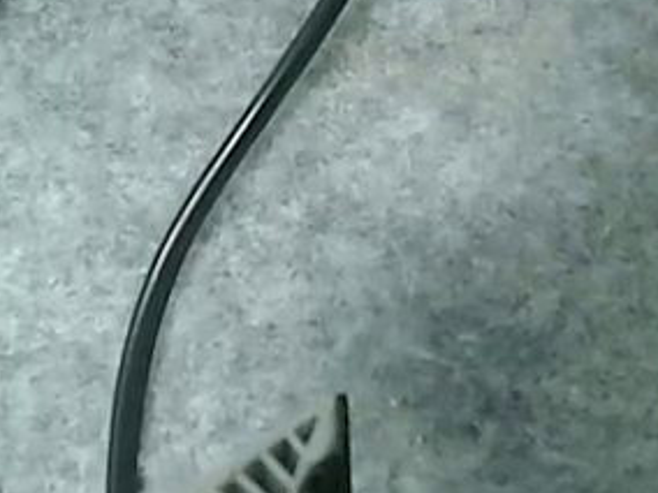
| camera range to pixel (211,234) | 18.2 centimeters |
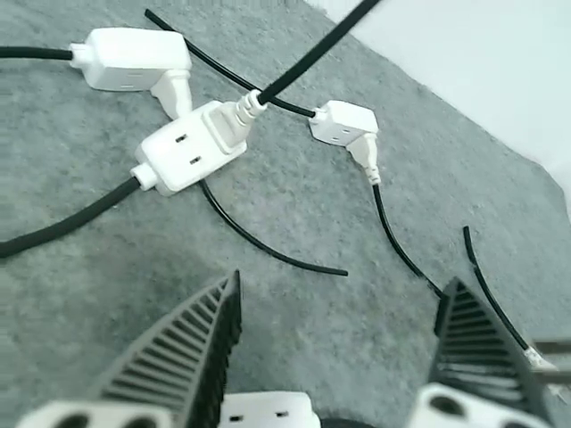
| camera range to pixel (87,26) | 22.3 centimeters |
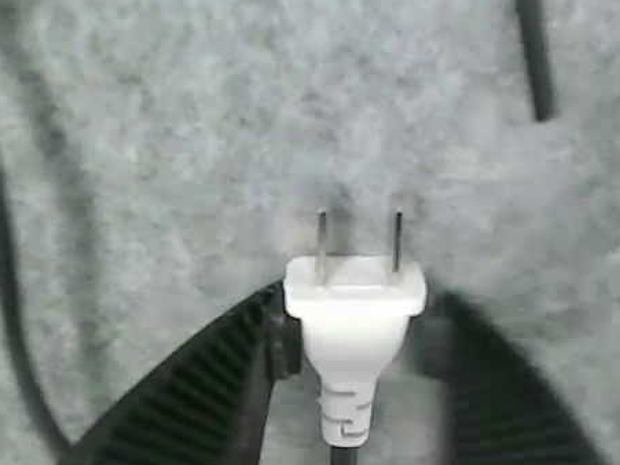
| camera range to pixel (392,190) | 10.7 centimeters |
